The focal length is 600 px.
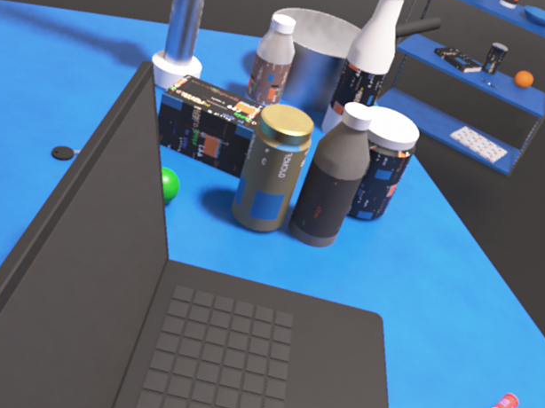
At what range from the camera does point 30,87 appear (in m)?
0.762

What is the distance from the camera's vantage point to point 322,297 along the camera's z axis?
606mm

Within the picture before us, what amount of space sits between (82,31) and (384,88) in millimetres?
2152

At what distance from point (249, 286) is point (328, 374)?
0.370 ft

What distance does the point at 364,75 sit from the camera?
0.793 metres

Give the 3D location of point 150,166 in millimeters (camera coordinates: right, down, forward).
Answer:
(-97, -30, 477)

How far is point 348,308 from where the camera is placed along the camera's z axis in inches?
23.09

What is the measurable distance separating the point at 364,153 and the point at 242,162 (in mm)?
169

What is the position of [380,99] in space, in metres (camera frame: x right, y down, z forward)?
(0.498, -0.481, 2.730)

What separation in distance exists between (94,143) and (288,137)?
25.4 centimetres

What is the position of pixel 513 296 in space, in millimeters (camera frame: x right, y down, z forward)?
(279, 107, 686)

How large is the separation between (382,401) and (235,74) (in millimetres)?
588

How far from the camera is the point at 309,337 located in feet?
1.789

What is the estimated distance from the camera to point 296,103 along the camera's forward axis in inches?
35.67

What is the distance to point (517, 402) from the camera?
54.9cm

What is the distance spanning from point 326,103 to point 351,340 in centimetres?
44.8

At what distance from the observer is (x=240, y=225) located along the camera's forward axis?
66.0cm

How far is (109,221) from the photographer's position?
1.287 ft
